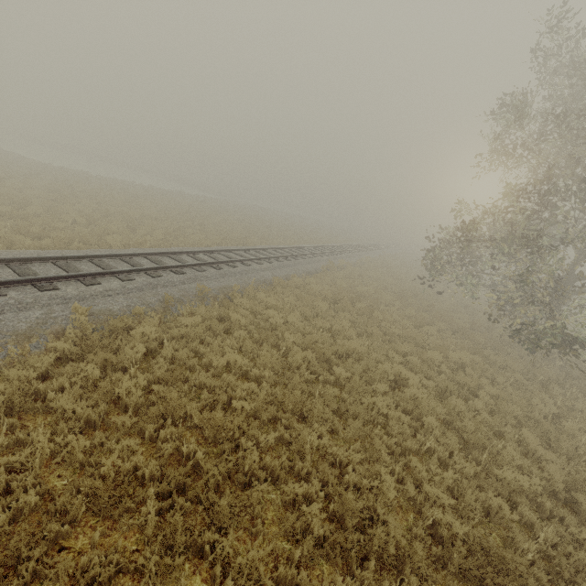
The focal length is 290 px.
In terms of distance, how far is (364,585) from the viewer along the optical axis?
3.82 meters

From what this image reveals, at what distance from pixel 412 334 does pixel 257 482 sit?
34.2 ft

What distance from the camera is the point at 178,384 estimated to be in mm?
6355

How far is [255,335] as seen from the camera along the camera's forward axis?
9.45 meters

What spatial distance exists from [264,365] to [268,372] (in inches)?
18.5

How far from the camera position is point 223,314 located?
10.1 metres

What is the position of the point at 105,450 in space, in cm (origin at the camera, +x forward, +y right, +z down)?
(487, -311, 262)

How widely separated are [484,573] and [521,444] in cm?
527

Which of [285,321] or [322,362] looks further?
[285,321]

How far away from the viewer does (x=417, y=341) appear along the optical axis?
41.2 ft

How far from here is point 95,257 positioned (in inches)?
411

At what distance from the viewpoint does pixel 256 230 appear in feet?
91.0

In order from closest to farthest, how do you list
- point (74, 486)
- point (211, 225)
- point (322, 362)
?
1. point (74, 486)
2. point (322, 362)
3. point (211, 225)

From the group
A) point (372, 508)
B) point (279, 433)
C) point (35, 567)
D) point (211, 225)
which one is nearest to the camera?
point (35, 567)

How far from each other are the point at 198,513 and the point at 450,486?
5.00 meters

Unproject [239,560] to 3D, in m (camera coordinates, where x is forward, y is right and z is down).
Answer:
(3.57, -0.65, 3.26)

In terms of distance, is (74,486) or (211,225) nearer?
(74,486)

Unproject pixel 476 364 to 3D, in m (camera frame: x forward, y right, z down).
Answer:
(11.58, 7.25, 2.84)

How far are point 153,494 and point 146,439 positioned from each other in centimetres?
113

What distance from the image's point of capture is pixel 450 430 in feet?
24.8

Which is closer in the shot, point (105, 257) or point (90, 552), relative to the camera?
point (90, 552)

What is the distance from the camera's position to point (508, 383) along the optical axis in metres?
11.0
